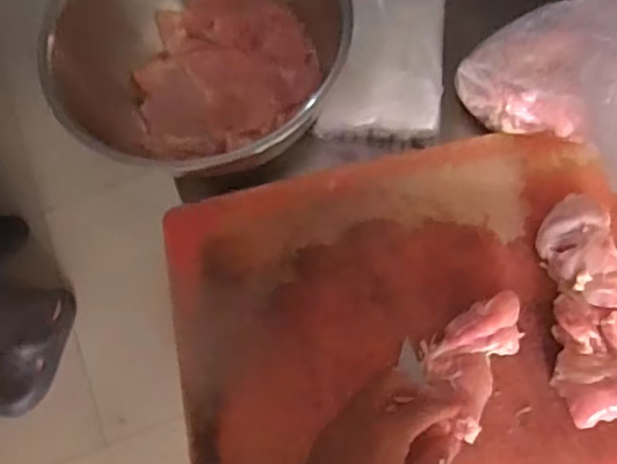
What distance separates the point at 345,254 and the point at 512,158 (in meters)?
0.175

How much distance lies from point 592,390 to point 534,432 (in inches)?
2.18

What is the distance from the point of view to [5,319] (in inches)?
54.41

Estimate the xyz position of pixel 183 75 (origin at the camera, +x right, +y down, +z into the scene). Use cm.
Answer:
(-12.4, -15.6, 69.7)

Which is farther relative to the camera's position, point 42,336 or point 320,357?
point 42,336

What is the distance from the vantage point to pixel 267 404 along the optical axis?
533 mm

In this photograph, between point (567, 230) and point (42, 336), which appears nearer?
point (567, 230)

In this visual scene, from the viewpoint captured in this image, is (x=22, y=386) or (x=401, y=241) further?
(x=22, y=386)

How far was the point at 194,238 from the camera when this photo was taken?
59.4cm

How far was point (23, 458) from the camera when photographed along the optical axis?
4.537ft

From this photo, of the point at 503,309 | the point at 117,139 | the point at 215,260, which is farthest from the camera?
the point at 117,139

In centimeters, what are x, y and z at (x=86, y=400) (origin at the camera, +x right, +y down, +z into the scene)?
(-48.0, 36.9, 144.1)

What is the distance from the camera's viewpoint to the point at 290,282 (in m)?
0.571

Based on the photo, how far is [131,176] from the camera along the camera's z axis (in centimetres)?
148.1

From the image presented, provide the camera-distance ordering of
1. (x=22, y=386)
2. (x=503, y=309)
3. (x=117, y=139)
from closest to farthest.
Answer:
(x=503, y=309), (x=117, y=139), (x=22, y=386)

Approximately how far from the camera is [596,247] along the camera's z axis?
504 mm

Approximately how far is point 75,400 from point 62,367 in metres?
0.079

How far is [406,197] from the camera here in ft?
1.898

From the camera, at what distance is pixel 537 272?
0.537 meters

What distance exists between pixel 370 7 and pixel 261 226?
0.839 feet

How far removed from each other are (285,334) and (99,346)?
102.5 centimetres

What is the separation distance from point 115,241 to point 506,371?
1142mm

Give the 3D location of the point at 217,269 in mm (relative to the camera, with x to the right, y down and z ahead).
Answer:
(-79, 34, 583)
